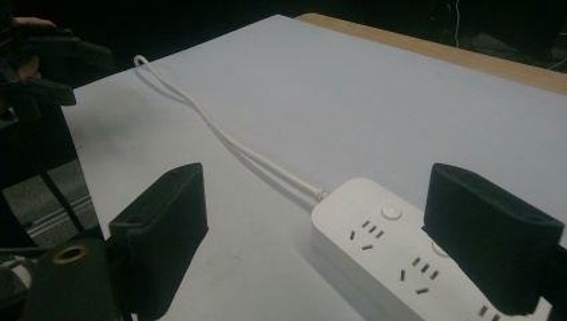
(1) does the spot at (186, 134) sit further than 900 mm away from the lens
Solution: No.
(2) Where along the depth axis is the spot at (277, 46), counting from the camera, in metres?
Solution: Around 0.565 m.
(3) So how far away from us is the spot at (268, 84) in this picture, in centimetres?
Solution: Roughly 45.4 cm.
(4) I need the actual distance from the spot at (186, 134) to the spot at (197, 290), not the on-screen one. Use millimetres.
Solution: Straight line: 217 mm.
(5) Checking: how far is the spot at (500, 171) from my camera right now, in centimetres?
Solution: It's about 27.6 cm away.
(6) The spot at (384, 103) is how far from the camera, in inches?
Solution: Around 14.9 in.
